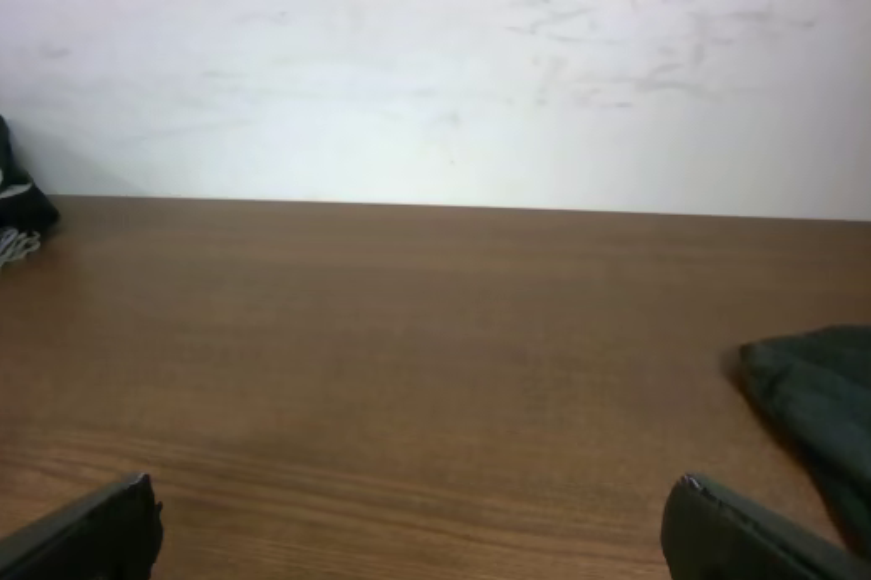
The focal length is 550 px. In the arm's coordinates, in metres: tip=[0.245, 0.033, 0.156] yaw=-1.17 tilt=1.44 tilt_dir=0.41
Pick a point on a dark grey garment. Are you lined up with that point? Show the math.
Dark grey garment: at (846, 384)
Where the gripper would land if it went straight down: below the image
Gap right in the image ~ 0.268 m
Gap up in the image ~ 0.202 m
Image right, in the arm's axes = (cos(yaw), sin(yaw)) = (cos(-1.17), sin(-1.17)) = (0.390, -0.921)
Image up, in the arm's axes = (-sin(yaw), cos(yaw)) = (0.921, 0.390)
Move = gap right * image right + gap up * image up = 0.268 * (0.390, -0.921) + 0.202 * (0.921, 0.390) = (0.291, -0.168) m
New position = tip + move = (0.245, 0.033) + (0.291, -0.168) = (0.536, -0.135) m
Length of the move = sqrt(0.291**2 + (-0.168)**2) = 0.336 m
Lined up (within 0.02 m)? 0.336 >= 0.02, so no
